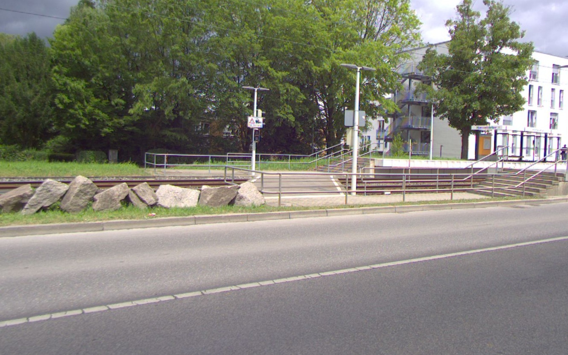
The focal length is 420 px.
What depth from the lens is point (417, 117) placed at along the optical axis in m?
53.2

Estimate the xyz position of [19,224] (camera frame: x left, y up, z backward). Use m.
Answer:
(4.29, -0.73, -6.73)

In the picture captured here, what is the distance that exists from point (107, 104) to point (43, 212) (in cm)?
2490

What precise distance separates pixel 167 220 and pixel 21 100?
2264 cm

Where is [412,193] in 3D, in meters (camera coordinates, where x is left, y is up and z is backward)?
(-4.28, -0.51, -14.26)

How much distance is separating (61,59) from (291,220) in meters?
27.5

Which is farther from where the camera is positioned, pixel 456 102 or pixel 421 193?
pixel 456 102

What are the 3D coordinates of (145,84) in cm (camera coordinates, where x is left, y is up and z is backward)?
(935, 605, -2775)

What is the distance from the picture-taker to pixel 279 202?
1020cm

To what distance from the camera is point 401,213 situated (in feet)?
33.1

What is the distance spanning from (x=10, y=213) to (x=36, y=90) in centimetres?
2462

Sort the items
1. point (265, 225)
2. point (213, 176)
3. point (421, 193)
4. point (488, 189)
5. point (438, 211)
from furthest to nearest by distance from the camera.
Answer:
point (213, 176) → point (488, 189) → point (421, 193) → point (438, 211) → point (265, 225)

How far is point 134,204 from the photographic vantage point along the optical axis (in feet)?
27.1

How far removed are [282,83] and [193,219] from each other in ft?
83.2

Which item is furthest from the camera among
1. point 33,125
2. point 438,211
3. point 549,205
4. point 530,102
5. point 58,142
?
point 530,102

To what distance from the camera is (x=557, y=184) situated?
1610 centimetres

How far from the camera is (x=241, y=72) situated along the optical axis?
33.1m

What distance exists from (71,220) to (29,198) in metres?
0.92

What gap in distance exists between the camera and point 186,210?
8386 millimetres

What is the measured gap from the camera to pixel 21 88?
81.2 ft

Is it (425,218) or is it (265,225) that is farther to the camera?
(425,218)

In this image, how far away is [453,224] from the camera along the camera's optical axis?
29.5 feet

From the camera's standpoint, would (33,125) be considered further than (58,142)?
No
